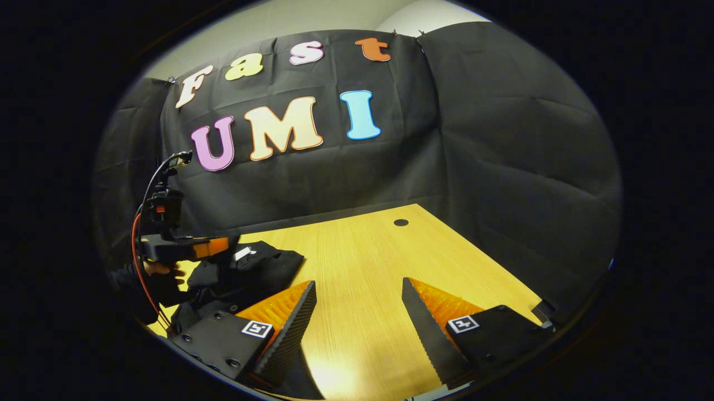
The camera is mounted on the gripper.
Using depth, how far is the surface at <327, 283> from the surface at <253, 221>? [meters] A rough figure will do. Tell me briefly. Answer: A string stretched from the surface at <327, 283> to the surface at <253, 221> would measure 0.67 meters.
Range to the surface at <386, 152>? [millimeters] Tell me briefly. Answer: From the viewpoint of this photo, the surface at <386, 152> is 826 millimeters away.
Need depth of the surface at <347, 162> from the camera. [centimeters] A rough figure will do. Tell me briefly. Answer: The distance between the lens and the surface at <347, 162> is 82 centimeters.
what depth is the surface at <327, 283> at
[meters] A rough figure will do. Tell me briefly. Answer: Seen from the camera, the surface at <327, 283> lies at a depth of 0.38 meters.
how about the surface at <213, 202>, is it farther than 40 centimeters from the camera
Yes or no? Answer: yes
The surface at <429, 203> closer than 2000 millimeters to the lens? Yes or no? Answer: yes
